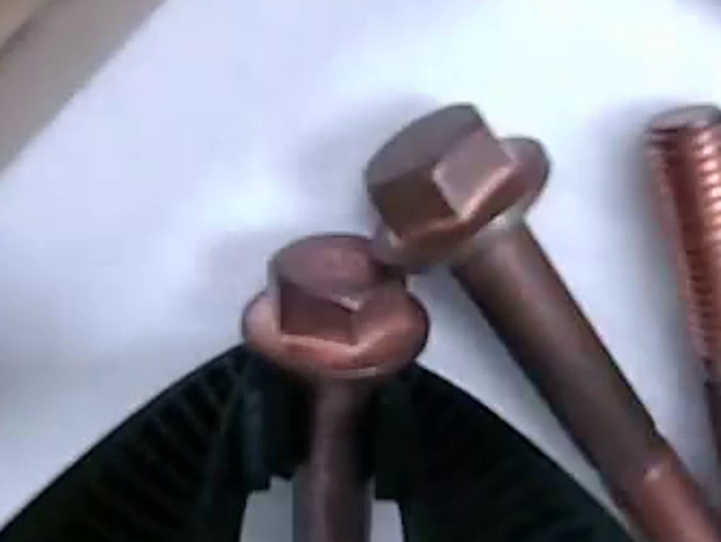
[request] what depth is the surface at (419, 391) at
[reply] Roughly 0.113 meters.
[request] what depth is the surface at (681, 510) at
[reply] Roughly 0.116 meters.
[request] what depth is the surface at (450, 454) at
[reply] Roughly 0.105 meters.
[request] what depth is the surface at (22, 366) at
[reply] Roughly 0.121 meters.
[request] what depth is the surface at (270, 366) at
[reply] Roughly 0.110 meters.
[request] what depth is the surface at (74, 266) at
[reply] Roughly 0.115 meters.
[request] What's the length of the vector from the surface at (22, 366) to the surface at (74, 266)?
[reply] Roughly 0.015 meters.
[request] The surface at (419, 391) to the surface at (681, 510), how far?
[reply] Roughly 0.034 meters.
